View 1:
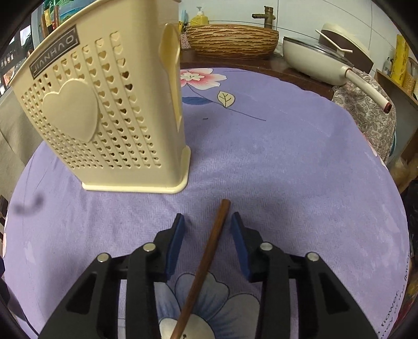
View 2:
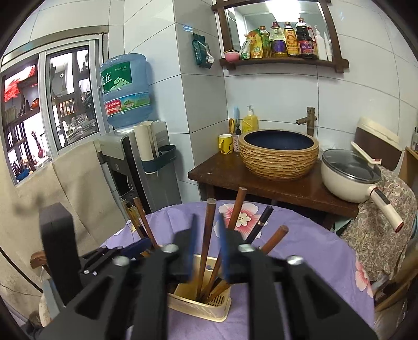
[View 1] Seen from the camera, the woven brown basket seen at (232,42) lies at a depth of 38 centimeters.
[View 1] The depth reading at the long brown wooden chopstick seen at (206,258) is 11 centimeters.
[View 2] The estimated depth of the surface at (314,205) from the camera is 48 centimeters.
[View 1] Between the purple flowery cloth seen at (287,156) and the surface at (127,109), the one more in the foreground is the surface at (127,109).
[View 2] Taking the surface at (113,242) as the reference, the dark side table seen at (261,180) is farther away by 25 centimeters.
